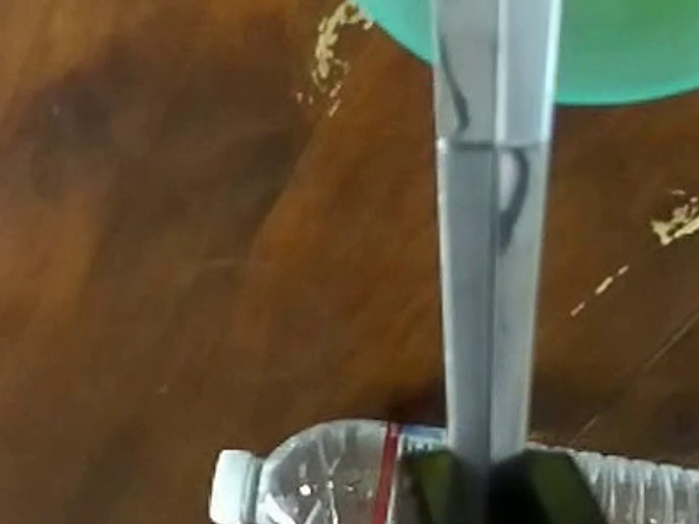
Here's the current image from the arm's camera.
For the spot at pixel (x=498, y=471) versus the spot at pixel (x=629, y=376), closer to the camera is the spot at pixel (x=498, y=471).
Along the camera's viewing axis, the spot at pixel (x=180, y=27) is 381 mm out.
The spot at pixel (x=262, y=18) sits 376 mm from the camera.
